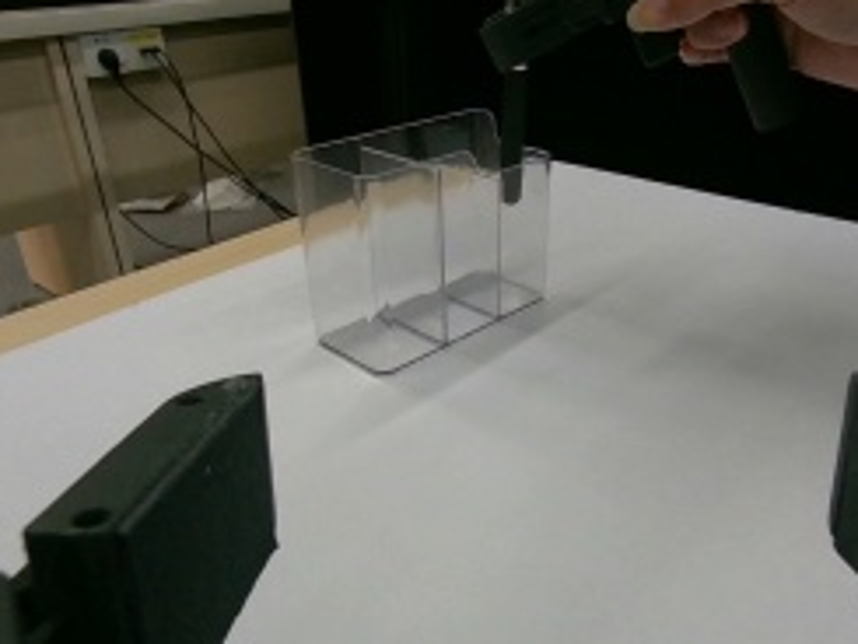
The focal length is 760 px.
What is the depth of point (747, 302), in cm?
44.8
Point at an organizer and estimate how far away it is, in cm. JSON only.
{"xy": [425, 218], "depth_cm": 35.3}
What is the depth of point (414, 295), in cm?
36.7
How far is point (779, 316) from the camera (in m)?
0.434
